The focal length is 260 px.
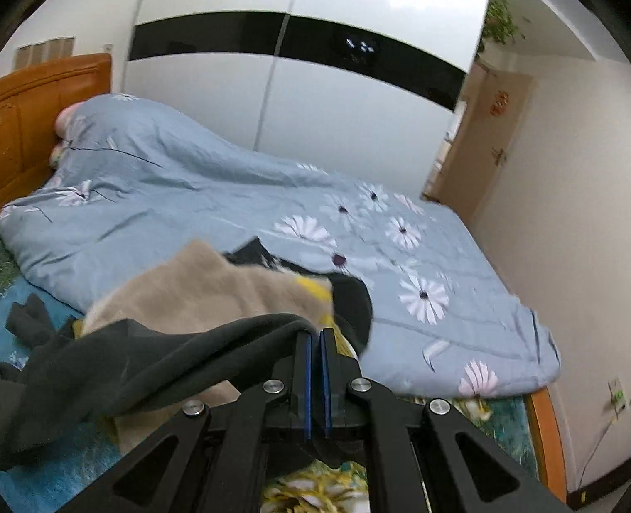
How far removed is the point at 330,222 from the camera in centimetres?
76.0

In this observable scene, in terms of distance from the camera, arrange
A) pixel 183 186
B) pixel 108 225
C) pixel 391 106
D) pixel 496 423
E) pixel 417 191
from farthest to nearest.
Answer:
pixel 417 191, pixel 391 106, pixel 183 186, pixel 108 225, pixel 496 423

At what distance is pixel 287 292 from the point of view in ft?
1.13

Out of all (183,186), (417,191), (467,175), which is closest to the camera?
(183,186)

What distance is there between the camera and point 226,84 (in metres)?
1.10

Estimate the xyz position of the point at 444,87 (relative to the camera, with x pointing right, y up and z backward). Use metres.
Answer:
(0.689, 0.910, -1.017)

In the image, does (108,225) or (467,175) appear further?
(467,175)

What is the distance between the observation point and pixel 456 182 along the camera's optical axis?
7.623 feet

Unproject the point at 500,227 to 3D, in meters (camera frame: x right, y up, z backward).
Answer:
(1.445, 0.243, -1.606)

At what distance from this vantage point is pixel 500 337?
0.48 m

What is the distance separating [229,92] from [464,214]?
86.18 inches

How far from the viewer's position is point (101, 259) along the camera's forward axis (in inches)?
16.43

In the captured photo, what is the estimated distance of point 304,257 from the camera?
0.58 meters

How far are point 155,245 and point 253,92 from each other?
106.9 centimetres

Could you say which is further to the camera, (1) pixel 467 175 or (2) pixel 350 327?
(1) pixel 467 175

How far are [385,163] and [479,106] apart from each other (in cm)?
182.8

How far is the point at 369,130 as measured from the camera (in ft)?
4.02

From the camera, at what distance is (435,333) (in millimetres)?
464

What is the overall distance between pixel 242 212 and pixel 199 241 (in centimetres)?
36.9

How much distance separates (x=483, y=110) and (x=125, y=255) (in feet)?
9.70

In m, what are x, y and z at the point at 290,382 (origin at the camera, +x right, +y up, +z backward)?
(-0.009, -0.044, -0.081)

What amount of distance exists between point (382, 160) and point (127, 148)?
1213mm

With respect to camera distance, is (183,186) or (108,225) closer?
(108,225)
